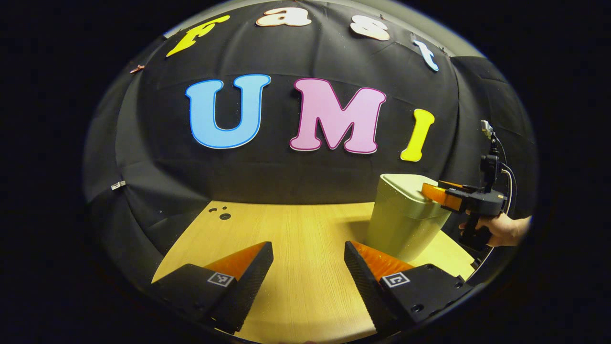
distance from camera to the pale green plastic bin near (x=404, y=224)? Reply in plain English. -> Close to 28.2 centimeters.
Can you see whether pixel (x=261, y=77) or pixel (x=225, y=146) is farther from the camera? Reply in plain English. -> Farther: pixel (x=225, y=146)
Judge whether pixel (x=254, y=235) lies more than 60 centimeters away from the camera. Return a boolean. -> False
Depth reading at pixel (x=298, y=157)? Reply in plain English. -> It's about 57.4 centimeters away.
